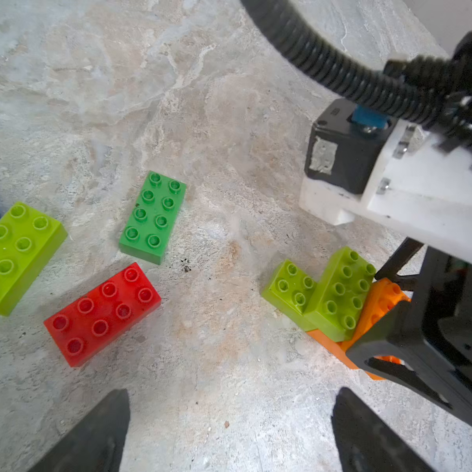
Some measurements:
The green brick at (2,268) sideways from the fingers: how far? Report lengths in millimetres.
Left 139 millimetres.
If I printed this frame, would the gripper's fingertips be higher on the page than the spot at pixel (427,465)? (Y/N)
Y.
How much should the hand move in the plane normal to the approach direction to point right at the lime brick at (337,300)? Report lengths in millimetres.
Right 78 millimetres, down 32 millimetres.
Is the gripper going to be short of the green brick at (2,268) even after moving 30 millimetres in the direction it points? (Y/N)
Y.
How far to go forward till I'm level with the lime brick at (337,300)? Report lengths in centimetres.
~9.3 centimetres.
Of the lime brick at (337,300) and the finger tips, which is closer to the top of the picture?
The lime brick at (337,300).
